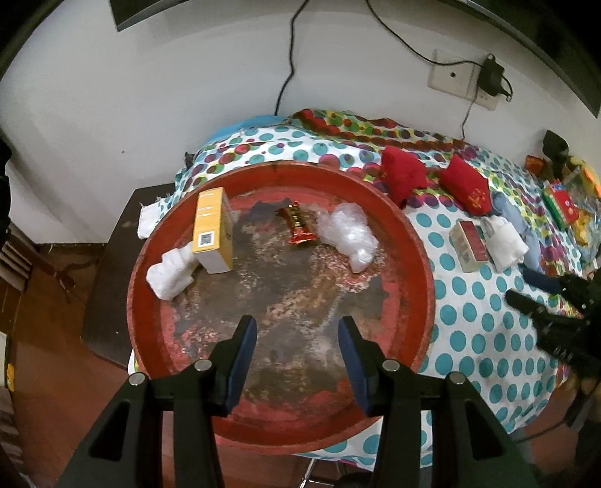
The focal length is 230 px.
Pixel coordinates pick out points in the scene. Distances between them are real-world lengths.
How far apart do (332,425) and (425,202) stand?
30.6 cm

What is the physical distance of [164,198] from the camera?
20.99 inches

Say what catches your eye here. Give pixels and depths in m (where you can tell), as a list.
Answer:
- red box [470, 244]: 0.222 m
- round red tray [417, 240]: 0.217 m
- red-gold candy wrapper [299, 225]: 0.257 m
- white cloth [505, 244]
- white wad [169, 274]: 0.214 m
- yellow box [212, 229]: 0.223 m

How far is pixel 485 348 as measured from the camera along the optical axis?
187 millimetres

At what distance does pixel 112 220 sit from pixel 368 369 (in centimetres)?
108.8

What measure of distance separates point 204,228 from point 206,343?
120 millimetres

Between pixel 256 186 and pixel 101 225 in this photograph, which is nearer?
pixel 256 186

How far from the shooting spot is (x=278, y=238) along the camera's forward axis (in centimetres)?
27.3

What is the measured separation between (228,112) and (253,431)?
0.517 metres

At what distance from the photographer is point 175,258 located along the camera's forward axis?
223mm

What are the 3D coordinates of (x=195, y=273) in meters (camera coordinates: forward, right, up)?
(0.256, -0.121, -0.018)

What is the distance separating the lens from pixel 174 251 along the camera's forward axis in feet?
0.746

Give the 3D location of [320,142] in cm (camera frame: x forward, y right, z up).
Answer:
(32.8, 3.8, 18.3)

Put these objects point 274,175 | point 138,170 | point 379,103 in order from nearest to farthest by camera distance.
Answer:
point 274,175 < point 379,103 < point 138,170

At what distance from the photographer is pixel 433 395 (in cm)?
6.1

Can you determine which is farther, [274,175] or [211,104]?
[211,104]

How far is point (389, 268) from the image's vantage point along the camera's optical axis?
0.245m

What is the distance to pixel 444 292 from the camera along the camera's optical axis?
22.7 cm
